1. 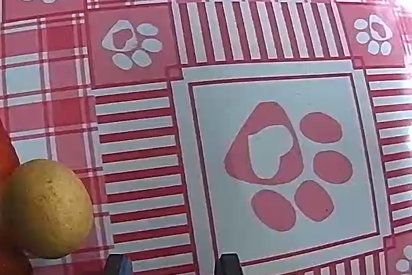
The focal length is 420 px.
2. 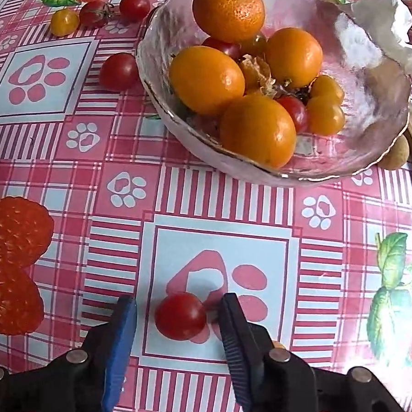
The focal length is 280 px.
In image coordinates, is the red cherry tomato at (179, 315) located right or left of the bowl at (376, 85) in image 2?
left
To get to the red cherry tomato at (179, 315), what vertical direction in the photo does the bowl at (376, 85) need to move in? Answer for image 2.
down
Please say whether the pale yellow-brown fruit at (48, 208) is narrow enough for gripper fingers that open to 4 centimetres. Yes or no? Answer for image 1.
yes
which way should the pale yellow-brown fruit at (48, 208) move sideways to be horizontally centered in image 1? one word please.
right
